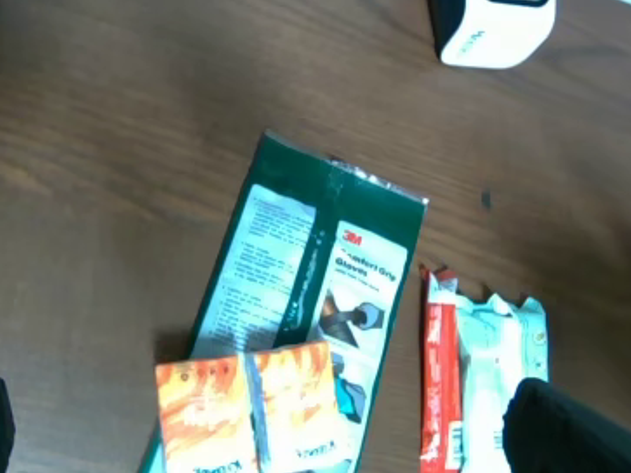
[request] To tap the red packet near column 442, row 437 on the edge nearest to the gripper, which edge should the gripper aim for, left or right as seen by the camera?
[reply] Left
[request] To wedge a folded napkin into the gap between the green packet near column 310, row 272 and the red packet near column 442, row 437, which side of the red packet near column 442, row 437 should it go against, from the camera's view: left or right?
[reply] Left
